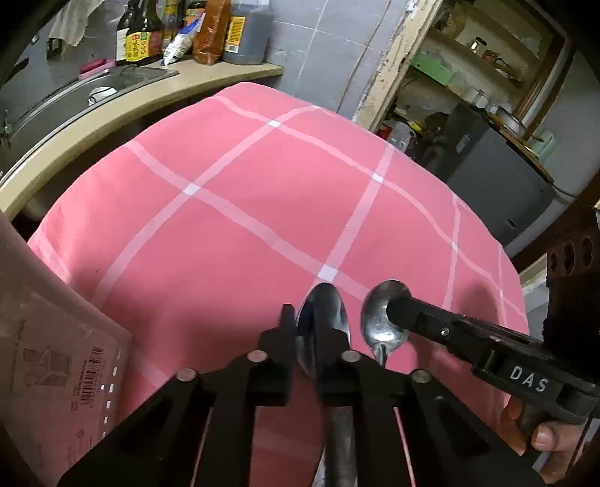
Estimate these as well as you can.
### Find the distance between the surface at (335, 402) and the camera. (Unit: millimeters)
65 millimeters.

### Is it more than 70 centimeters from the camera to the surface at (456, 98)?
yes

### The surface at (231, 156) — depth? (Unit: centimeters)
Roughly 15.6 centimeters.

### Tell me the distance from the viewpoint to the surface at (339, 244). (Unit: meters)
Roughly 0.148 meters from the viewpoint.

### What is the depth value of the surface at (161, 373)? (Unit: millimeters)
The camera is 86 millimeters from the surface at (161, 373).

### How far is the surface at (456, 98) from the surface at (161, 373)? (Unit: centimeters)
Somewhere around 183.8 centimeters.

